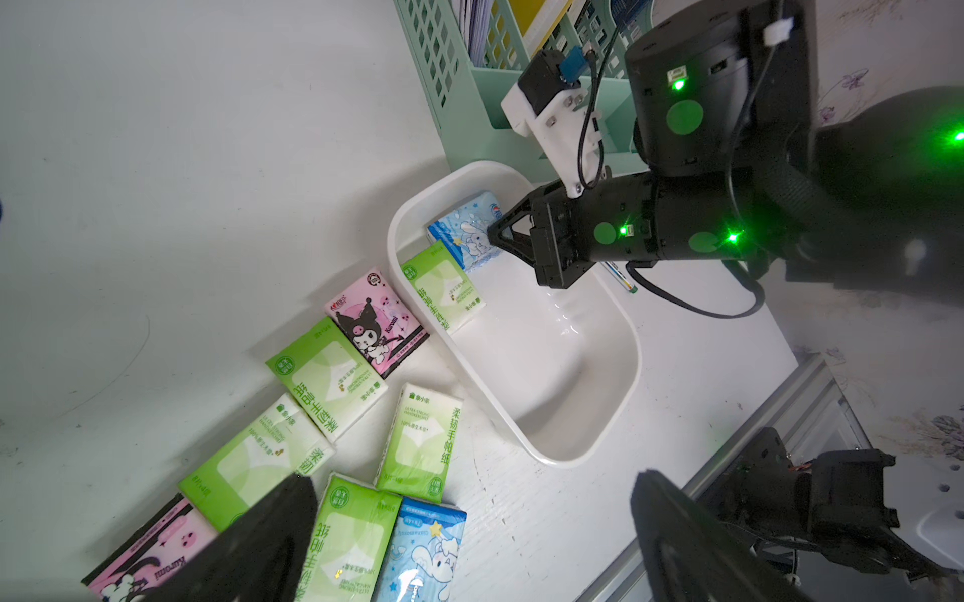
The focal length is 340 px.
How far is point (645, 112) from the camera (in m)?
0.165
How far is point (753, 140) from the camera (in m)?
0.151
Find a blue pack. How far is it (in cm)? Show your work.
Pixel: (416, 575)
Edge pixels: (387, 548), (455, 564)
Apparent size = √((455 - 387)² + (564 - 548)²) = 70 px
True size ≈ 5.1 cm
Distance = focal length × true size / apparent size = 340 × 5.1 / 70 = 24.8 cm
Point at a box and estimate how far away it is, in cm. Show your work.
Pixel: (413, 471)
Edge pixels: (389, 435), (451, 450)
Apparent size = √((451 - 389)² + (450 - 435)²) = 64 px
True size ≈ 5.0 cm
Distance = focal length × true size / apparent size = 340 × 5.0 / 64 = 26.6 cm
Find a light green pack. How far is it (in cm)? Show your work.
Pixel: (336, 385)
Edge pixels: (298, 339), (361, 415)
Apparent size = √((361 - 298)² + (415 - 339)²) = 99 px
True size ≈ 7.1 cm
Distance = focal length × true size / apparent size = 340 × 7.1 / 99 = 24.4 cm
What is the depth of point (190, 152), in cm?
28.2
